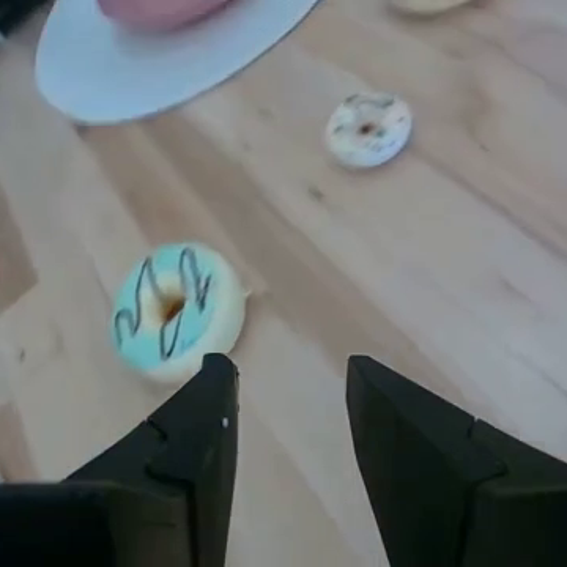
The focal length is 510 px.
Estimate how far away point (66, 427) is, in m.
0.32
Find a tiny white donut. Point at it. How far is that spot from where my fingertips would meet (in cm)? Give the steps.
Where the fingertips would meet: pixel (293, 373), depth ~ 10.9 cm
Tiny white donut: pixel (370, 125), depth ~ 29.0 cm
Forward = object depth - fingertip depth = 29.0 - 10.9 = 18.1 cm
Right of the fingertips ~ 6.2 cm
Down from the fingertips ~ -11.0 cm
Straight-line distance = sqrt(forward**2 + right**2 + down**2) = sqrt(18.1**2 + 6.2**2 + (-11.0)**2) = 22.1 cm
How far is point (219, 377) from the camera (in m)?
0.09
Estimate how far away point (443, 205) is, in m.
0.27
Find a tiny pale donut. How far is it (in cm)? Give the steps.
Position in the image: (181, 300)
Opposite edges: (128, 362), (227, 263)
Span in pixels = sqrt((227 - 128)**2 + (362 - 263)**2) = 140 px
Actual span ~ 7.7 cm
Depth = focal length * actual span / span in pixels = 510 * 7.7 / 140 = 28.1 cm
